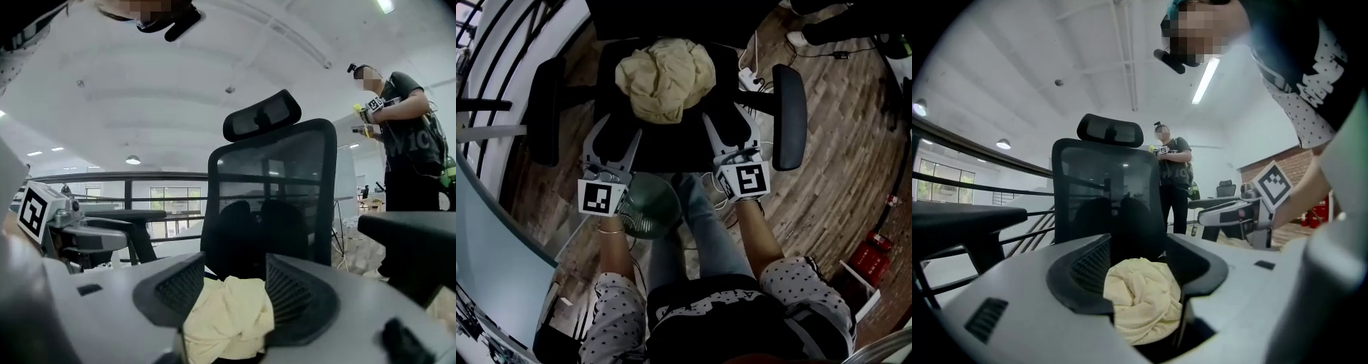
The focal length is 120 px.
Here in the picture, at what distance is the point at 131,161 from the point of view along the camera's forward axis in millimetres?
3659

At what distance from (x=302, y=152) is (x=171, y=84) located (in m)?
3.772

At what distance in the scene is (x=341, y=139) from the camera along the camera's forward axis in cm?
250.8

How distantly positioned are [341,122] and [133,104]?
17.315 ft

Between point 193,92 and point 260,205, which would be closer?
point 260,205

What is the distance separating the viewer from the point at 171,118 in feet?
12.865

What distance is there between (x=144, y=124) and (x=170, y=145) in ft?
5.280

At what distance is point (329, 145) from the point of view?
29.7cm

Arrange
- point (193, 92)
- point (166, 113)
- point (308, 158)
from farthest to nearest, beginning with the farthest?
point (166, 113) → point (193, 92) → point (308, 158)

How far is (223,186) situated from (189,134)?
5072 millimetres

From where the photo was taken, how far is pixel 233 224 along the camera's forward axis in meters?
0.412

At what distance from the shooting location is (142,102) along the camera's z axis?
3.002 m

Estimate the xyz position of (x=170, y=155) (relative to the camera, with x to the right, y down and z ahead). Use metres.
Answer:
(-2.929, -1.375, 6.058)

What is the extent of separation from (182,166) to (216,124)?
3.240 metres

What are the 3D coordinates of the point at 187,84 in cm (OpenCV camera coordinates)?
(-105.2, -254.1, 275.6)

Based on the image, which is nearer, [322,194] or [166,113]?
[322,194]

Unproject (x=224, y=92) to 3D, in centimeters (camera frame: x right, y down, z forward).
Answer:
(-10.2, -250.8, 312.7)

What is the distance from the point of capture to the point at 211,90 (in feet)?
9.939

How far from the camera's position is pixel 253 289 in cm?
25.3

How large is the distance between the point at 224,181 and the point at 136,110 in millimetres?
4544

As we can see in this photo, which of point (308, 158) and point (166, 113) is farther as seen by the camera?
point (166, 113)

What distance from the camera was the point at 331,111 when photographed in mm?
1858

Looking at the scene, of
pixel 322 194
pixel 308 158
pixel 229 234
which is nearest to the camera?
pixel 322 194
